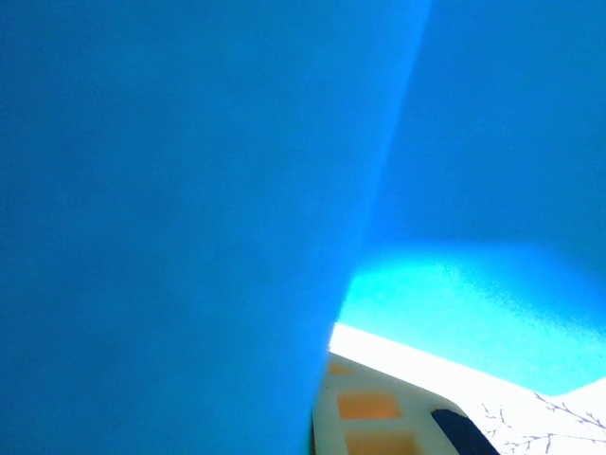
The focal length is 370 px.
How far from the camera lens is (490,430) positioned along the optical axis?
0.121m

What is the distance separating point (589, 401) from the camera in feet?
0.305

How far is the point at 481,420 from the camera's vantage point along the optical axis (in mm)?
122

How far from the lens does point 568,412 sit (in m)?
0.098

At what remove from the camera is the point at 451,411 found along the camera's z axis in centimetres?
6.2

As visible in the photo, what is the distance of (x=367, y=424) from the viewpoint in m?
0.059

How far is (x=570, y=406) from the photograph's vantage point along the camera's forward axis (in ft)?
0.319

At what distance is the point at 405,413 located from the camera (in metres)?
0.061

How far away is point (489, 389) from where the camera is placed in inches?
4.57
